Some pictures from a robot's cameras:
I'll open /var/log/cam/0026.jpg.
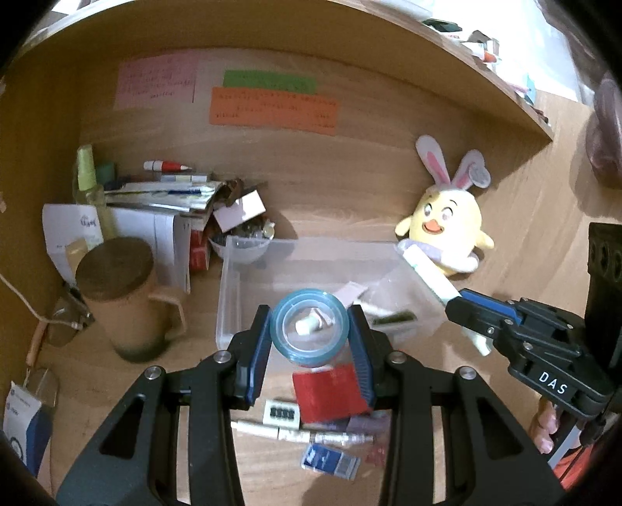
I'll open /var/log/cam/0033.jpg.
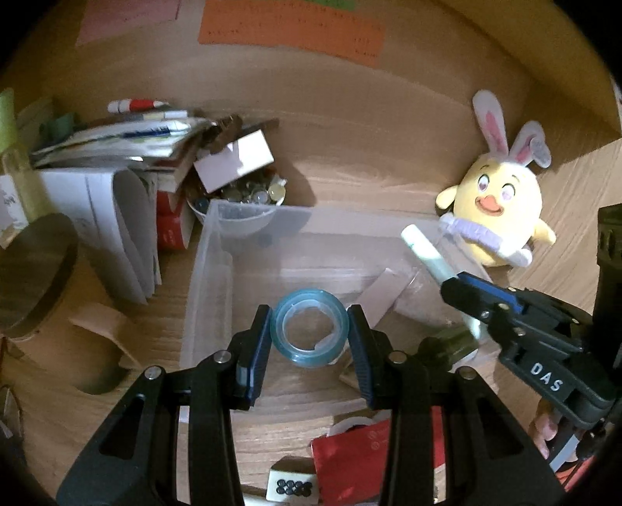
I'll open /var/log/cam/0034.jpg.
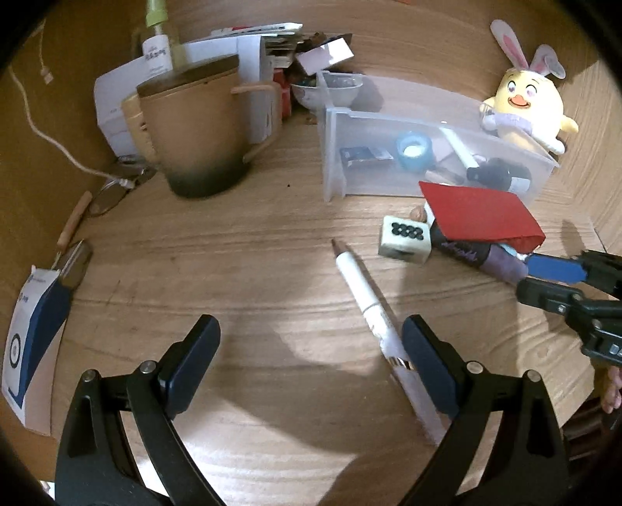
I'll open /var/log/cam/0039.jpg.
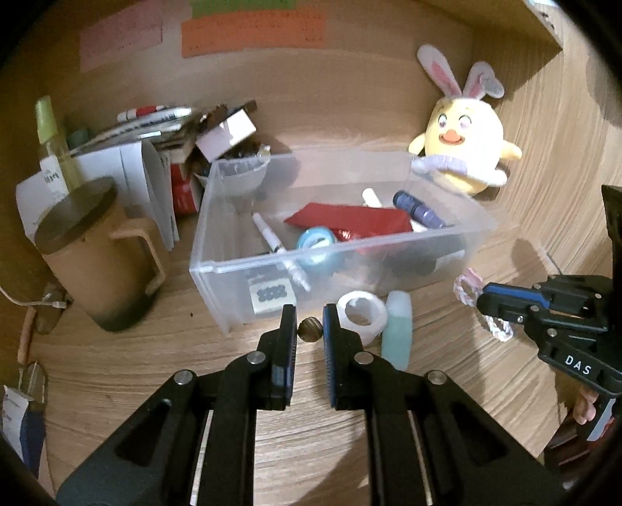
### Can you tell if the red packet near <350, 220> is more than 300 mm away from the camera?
no

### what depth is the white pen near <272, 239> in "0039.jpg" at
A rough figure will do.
226 mm

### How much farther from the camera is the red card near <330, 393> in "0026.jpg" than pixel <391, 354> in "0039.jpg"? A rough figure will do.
40 mm

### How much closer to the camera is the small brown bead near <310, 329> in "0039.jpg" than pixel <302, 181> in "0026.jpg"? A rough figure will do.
281 mm

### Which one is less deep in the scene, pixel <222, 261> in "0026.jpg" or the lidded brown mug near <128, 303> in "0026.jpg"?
the lidded brown mug near <128, 303> in "0026.jpg"

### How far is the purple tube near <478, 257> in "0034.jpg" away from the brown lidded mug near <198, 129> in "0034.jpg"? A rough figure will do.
219 mm

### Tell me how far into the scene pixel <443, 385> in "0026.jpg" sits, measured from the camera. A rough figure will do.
64 mm

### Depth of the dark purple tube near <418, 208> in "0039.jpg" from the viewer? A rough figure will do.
266 mm

